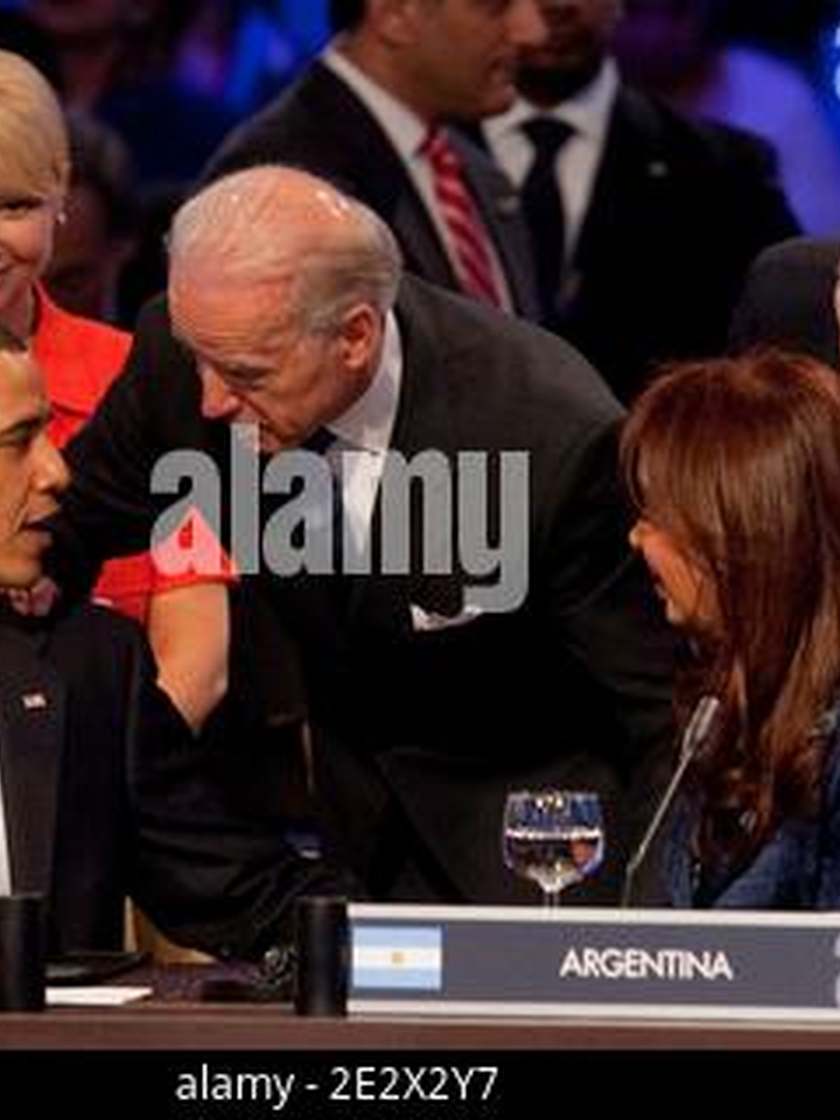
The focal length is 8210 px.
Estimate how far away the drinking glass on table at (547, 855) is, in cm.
807.8
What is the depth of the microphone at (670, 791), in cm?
790.8
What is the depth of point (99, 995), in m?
7.906
